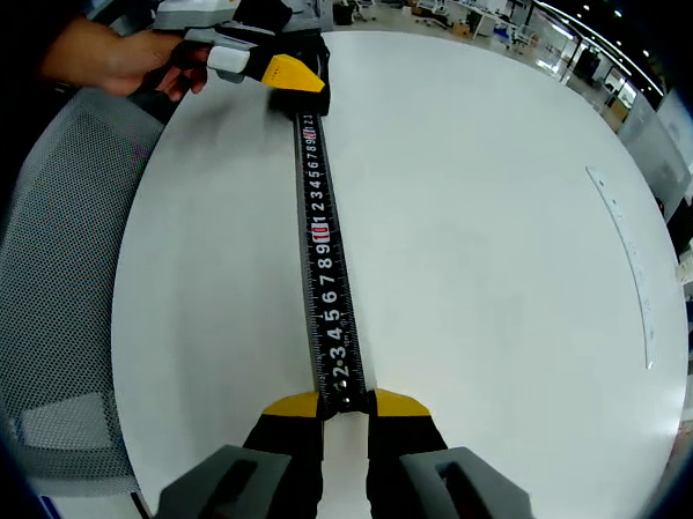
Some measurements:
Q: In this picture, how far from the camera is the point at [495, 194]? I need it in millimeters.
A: 167 mm
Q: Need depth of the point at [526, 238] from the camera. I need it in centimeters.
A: 15 cm
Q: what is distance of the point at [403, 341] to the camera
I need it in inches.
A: 5 in
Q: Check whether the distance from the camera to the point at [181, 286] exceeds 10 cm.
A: yep
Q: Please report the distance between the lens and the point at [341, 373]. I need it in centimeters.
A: 11 cm
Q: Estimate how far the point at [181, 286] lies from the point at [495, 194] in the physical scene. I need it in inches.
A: 10 in
